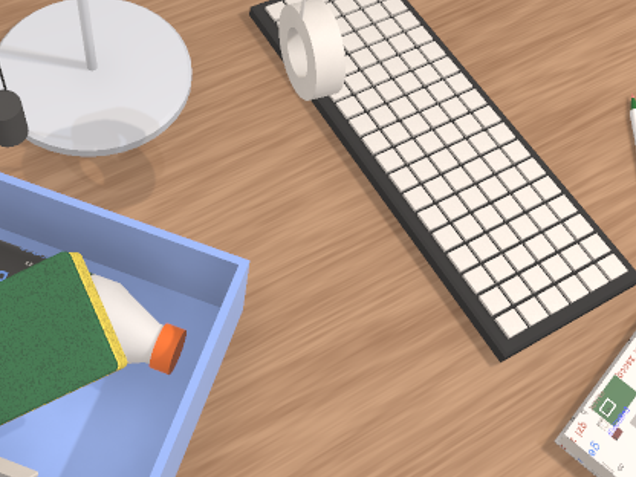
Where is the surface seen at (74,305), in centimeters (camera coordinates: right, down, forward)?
(-13.7, 3.7, 46.8)

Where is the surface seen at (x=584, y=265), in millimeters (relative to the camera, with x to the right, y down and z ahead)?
(194, 19, 626)

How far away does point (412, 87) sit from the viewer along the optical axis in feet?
2.24

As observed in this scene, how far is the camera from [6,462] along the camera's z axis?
0.49 metres

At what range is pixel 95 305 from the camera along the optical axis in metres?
0.48

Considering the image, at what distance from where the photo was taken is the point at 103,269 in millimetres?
584

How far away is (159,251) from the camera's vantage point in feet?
1.77

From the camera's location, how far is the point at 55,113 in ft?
2.06

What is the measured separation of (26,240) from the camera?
0.59m

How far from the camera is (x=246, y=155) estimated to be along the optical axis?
0.65m

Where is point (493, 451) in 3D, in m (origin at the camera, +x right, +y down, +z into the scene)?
(0.114, 0.140, 0.563)

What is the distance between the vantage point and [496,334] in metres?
0.59
